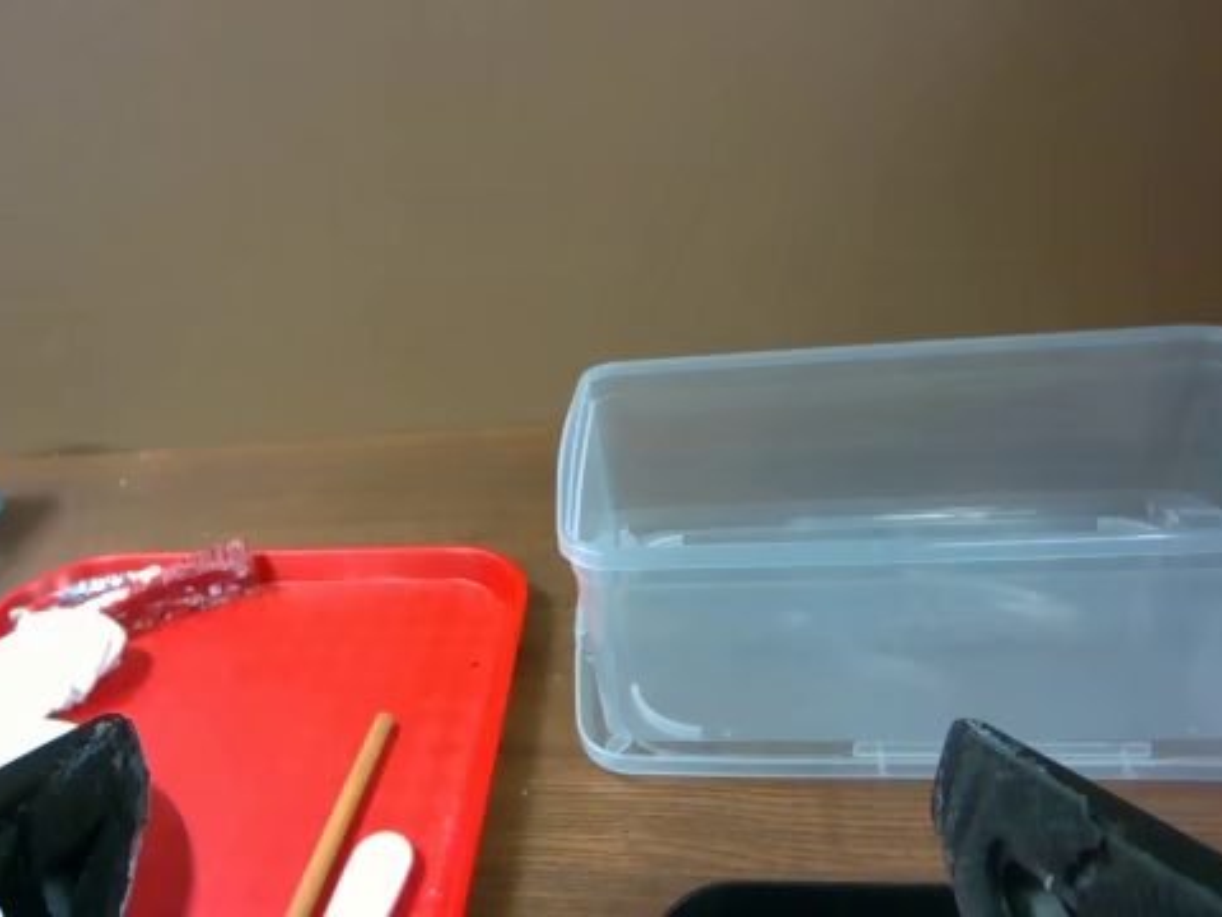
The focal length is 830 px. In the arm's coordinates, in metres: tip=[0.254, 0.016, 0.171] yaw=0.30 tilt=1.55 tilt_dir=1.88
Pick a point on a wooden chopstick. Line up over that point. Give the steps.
Wooden chopstick: at (324, 857)
Where the gripper would land: below the image
Error right in the image ≈ -0.097 m
Error up in the image ≈ 0.130 m
Image right, in the arm's axes = (cos(yaw), sin(yaw)) = (cos(0.30), sin(0.30)) = (0.955, 0.296)
Image up, in the arm's axes = (-sin(yaw), cos(yaw)) = (-0.296, 0.955)
Move = error right × image right + error up × image up = -0.097 × (0.955, 0.296) + 0.130 × (-0.296, 0.955) = (-0.131, 0.095) m
Target = tip + move = (0.254, 0.016) + (-0.131, 0.095) = (0.123, 0.111) m
Distance to move = √((-0.131)² + 0.095²) = 0.162 m
Lined up already (within 0.02 m)? 0.162 ≥ 0.02, so no
